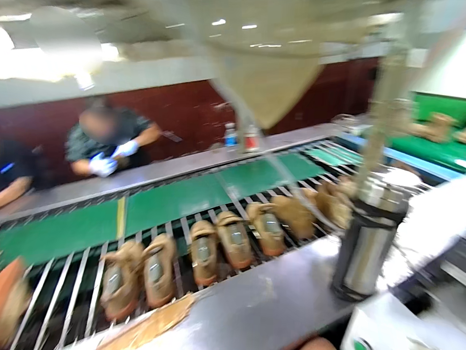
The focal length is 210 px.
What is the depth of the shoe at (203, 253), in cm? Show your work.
Edges: (202, 220), (204, 286)
Physical size parallel to the image plane ≈ 26.2 cm
Size in pixels = √((204 − 202)² + (286 − 220)²) = 66 px
Distance from the camera = focal length × physical size / size in pixels = 210 × 26.2 / 66 = 83.4 cm
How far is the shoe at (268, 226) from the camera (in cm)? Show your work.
Edges: (257, 201), (277, 256)
Physical size parallel to the image plane ≈ 24.4 cm
Size in pixels = √((277 − 257)² + (256 − 201)²) = 59 px
Distance from the camera = focal length × physical size / size in pixels = 210 × 24.4 / 59 = 86.8 cm
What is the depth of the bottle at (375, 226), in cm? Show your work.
Edges: (396, 167), (339, 298)
Physical size parallel to the image plane ≈ 36.9 cm
Size in pixels = √((396 − 339)² + (298 − 167)²) = 143 px
Distance from the camera = focal length × physical size / size in pixels = 210 × 36.9 / 143 = 54.2 cm
